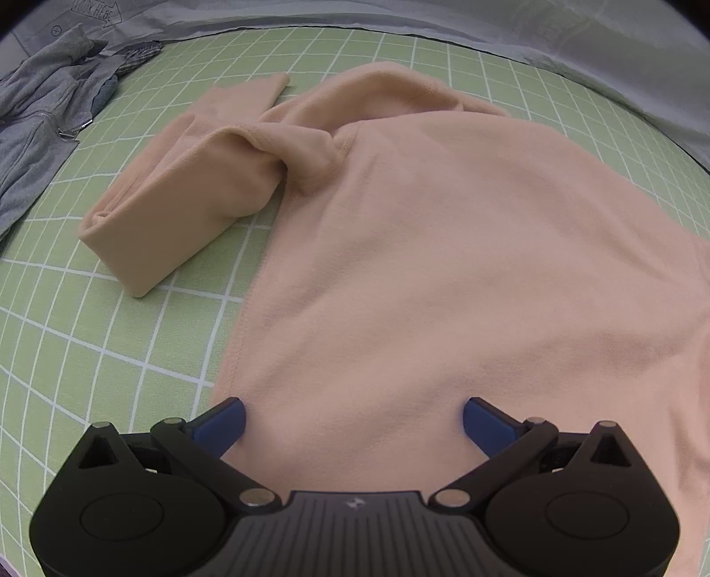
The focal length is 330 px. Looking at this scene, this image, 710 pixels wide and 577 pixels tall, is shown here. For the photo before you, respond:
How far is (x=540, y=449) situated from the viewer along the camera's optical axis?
0.075 m

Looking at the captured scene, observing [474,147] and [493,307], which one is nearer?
[493,307]

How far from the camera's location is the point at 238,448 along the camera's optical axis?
0.465ft

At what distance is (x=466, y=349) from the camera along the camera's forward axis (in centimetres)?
15.1

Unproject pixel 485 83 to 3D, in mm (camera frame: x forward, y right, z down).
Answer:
(253, 134, -244)

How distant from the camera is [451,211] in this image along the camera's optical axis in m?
0.177

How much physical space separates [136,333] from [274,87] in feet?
0.795

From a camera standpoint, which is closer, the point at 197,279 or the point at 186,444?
the point at 186,444

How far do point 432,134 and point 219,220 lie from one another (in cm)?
14.7

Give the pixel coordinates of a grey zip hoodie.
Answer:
[40, 120]

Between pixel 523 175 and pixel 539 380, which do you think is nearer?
pixel 539 380

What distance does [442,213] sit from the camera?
0.577ft

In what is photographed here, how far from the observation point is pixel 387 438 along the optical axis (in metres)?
0.142

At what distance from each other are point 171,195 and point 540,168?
22.9cm

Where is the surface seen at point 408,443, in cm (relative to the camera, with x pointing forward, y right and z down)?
(14.1, 2.4, 5.4)

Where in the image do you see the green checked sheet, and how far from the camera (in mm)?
[111,346], 164 mm

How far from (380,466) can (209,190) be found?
0.162 metres

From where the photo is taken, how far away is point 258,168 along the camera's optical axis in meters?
0.165

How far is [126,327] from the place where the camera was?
0.552 ft
